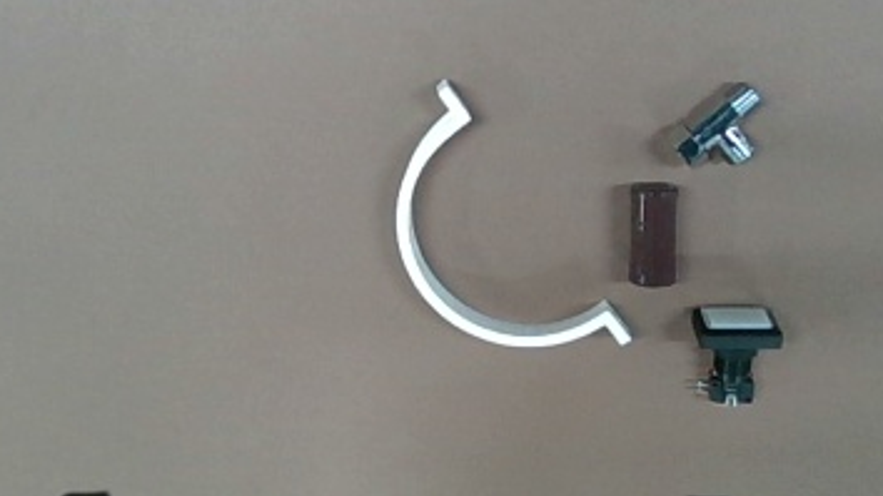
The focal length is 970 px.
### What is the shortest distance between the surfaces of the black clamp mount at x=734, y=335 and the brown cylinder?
around 3.1 cm

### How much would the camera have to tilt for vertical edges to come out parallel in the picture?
around 74 degrees

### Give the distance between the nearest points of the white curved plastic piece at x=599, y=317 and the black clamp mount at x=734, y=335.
around 4.1 cm

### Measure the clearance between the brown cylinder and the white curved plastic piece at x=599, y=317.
around 2.0 cm

